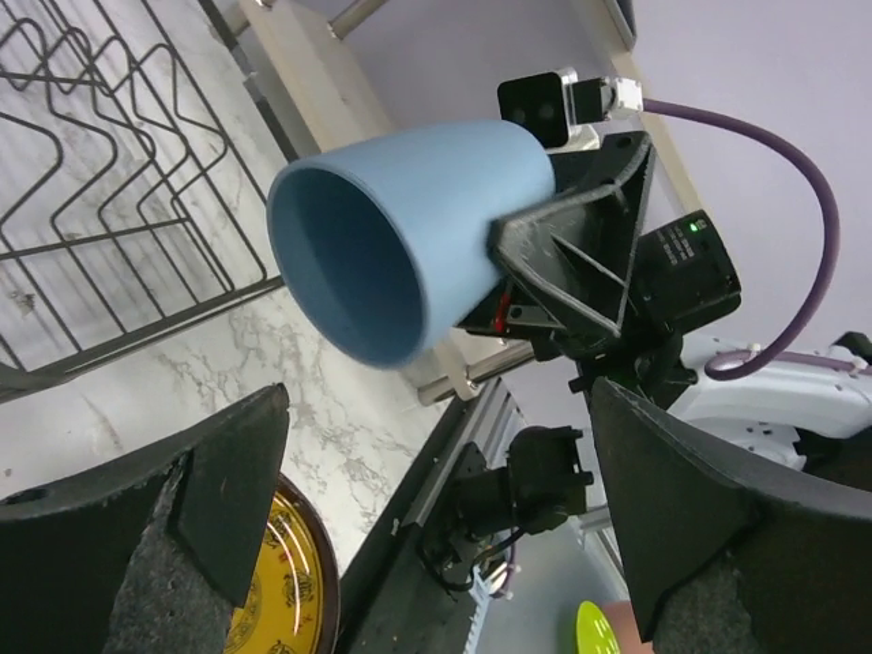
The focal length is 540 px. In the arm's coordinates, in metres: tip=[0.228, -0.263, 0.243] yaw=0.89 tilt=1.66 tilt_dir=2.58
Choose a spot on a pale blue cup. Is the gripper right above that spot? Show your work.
Pale blue cup: pixel (352, 252)
Spot straight below the gripper: (28, 598)
Gap right in the image: about -0.017 m, after correcting for the viewing angle (in raw pixels, the point is right of the landing spot)
Gap up in the image: about 0.079 m
Image right, in the arm's axes = (cos(yaw), sin(yaw)) = (cos(0.89), sin(0.89)) = (0.629, 0.777)
Image up, in the arm's axes = (-sin(yaw), cos(yaw)) = (-0.777, 0.629)
Move = gap right * image right + gap up * image up = -0.017 * (0.629, 0.777) + 0.079 * (-0.777, 0.629) = (-0.072, 0.036) m
Target = tip + move = (0.228, -0.263) + (-0.072, 0.036) = (0.156, -0.227) m
Length of the move = sqrt((-0.072)^2 + 0.036^2) = 0.080 m
Lined up (within 0.02 m)? 0.080 >= 0.02, so no
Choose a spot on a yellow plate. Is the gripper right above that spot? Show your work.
Yellow plate: pixel (289, 616)
Spot straight below the gripper: (28, 598)
Gap right in the image: about 0.133 m
Gap up in the image: about 0.027 m, after correcting for the viewing angle (in raw pixels, the point is below the landing spot)
Image right, in the arm's axes = (cos(yaw), sin(yaw)) = (cos(0.89), sin(0.89)) = (0.629, 0.777)
Image up, in the arm's axes = (-sin(yaw), cos(yaw)) = (-0.777, 0.629)
Move = gap right * image right + gap up * image up = 0.133 * (0.629, 0.777) + 0.027 * (-0.777, 0.629) = (0.063, 0.120) m
Target = tip + move = (0.228, -0.263) + (0.063, 0.120) = (0.291, -0.143) m
Length of the move = sqrt(0.063^2 + 0.120^2) = 0.136 m
Lined up (within 0.02 m)? 0.136 >= 0.02, so no
